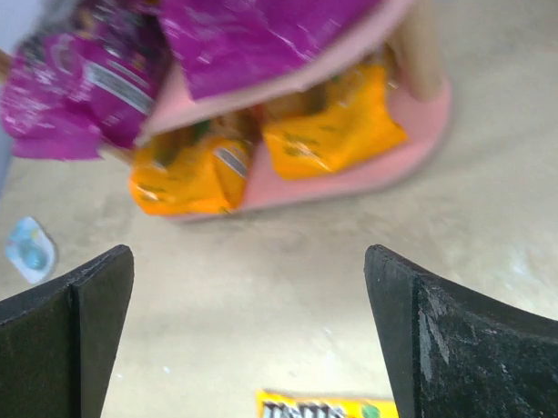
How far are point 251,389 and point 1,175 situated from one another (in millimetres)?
749

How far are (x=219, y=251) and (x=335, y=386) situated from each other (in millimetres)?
196

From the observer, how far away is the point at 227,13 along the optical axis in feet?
0.78

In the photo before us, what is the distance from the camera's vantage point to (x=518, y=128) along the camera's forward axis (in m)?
0.37

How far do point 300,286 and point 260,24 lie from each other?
0.830 ft

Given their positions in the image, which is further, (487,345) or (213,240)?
(213,240)

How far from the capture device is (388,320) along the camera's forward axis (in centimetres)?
12.7

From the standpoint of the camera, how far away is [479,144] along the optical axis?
0.38 m

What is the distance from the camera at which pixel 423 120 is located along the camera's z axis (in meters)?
0.38

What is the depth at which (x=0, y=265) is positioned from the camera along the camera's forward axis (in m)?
0.66

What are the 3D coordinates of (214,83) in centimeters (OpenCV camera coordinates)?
(-4.1, -7.9, 24.6)

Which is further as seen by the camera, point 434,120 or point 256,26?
point 434,120

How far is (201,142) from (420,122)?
22.4 cm

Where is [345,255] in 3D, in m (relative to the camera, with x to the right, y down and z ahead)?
(0.064, 0.046, 0.392)

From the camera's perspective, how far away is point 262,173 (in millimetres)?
436

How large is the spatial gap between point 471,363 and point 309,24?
19.9cm

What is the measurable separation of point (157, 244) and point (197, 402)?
20.3cm

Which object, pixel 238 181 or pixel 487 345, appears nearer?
pixel 487 345

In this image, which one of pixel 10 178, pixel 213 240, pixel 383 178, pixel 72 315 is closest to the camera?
pixel 72 315

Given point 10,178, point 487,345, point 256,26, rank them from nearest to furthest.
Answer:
point 487,345
point 256,26
point 10,178

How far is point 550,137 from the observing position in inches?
13.98

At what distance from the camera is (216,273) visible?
45.1cm

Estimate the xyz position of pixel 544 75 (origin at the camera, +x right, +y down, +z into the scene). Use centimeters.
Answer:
(24.4, -12.3, 37.9)
